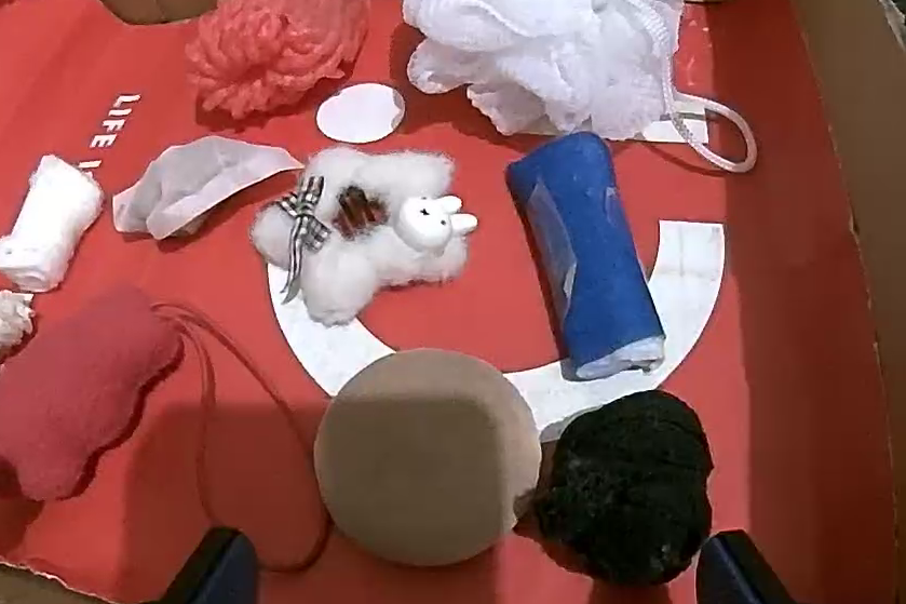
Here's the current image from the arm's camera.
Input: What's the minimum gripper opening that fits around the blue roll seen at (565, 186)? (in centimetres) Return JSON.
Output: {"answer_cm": 2.5}
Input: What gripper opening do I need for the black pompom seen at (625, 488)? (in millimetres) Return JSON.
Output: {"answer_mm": 34}
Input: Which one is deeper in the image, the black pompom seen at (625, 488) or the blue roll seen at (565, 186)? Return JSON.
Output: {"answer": "blue roll"}
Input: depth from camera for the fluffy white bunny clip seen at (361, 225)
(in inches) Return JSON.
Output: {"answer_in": 7.2}
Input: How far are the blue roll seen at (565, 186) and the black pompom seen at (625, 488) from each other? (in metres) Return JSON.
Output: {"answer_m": 0.091}
